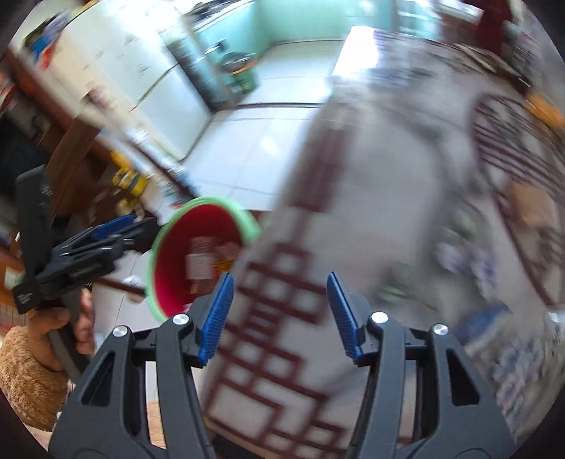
### I'd like the distance from the camera to the surface at (312, 386).
Options: 15.9 cm | 60.0 cm | 30.9 cm | 116.3 cm
15.9 cm

### Does the surface at (129, 221) appear closer to the camera than the surface at (306, 392) in this picture?
Options: No | Yes
No

### Depth of the surface at (284, 245) from the viewer?
Options: 41.6 cm | 22.5 cm
22.5 cm

### How far would I have to move to get from the surface at (306, 392) to the surface at (312, 386) in a straight line? Use centimetres.
0.9 cm

### Can you measure the surface at (284, 245) to the surface at (129, 221)?
Options: 19.5 cm | 41.1 cm
19.5 cm

### Quick one: depth of the surface at (239, 121)?
Options: 151.7 cm | 93.6 cm
151.7 cm

